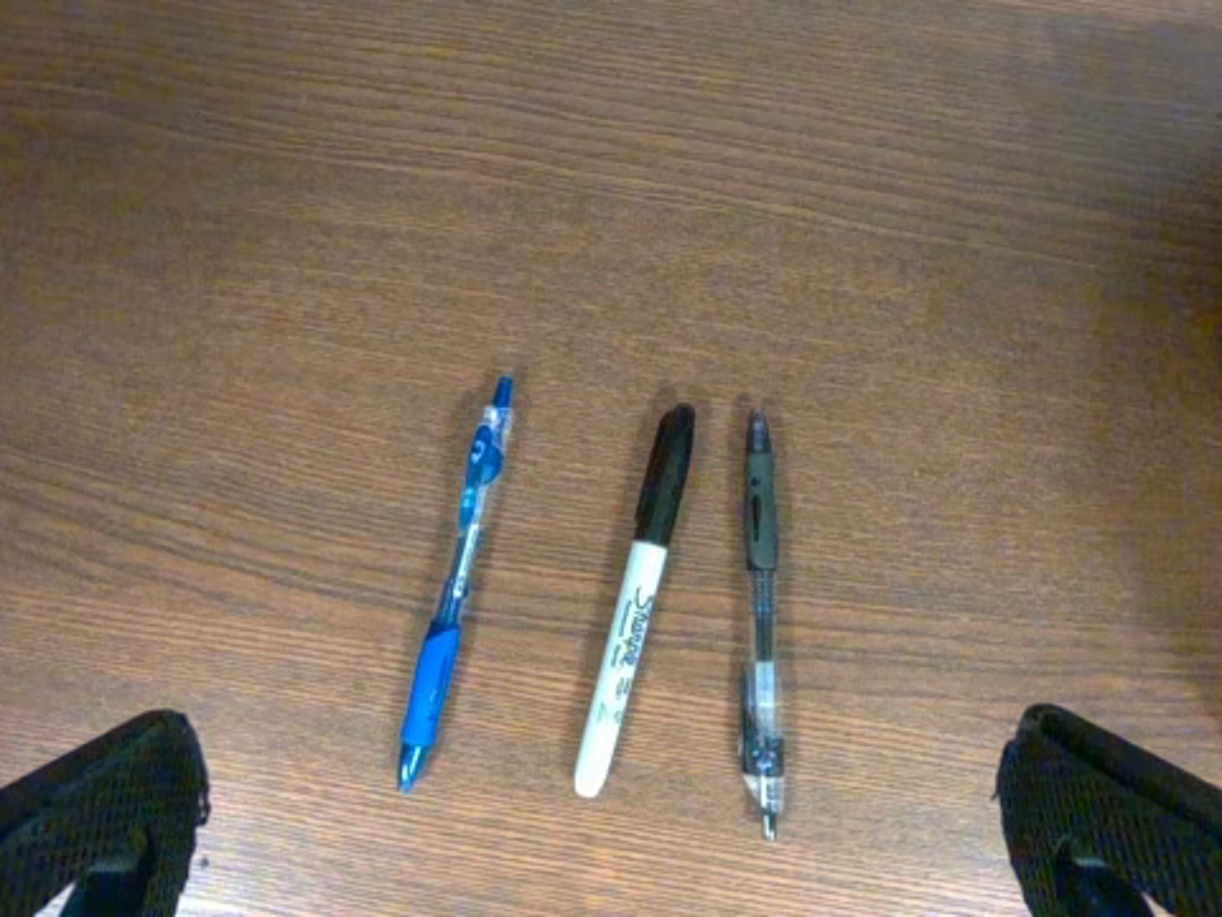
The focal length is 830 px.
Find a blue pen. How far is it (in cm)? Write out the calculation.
Location: (436, 666)
Edge pixels: (404, 791), (506, 378)
Size in pixels = √((506 − 404)² + (791 − 378)²) = 425 px
Actual size ≈ 14.4 cm
Distance from the camera = focal length × actual size / size in pixels = 830 × 14.4 / 425 = 28.1 cm
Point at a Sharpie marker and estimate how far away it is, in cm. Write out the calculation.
Location: (673, 444)
Edge pixels: (589, 795), (682, 406)
Size in pixels = √((682 − 589)² + (795 − 406)²) = 400 px
Actual size ≈ 13.5 cm
Distance from the camera = focal length × actual size / size in pixels = 830 × 13.5 / 400 = 28.0 cm
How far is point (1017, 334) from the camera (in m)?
0.30
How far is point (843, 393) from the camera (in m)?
0.30
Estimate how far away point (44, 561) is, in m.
0.29
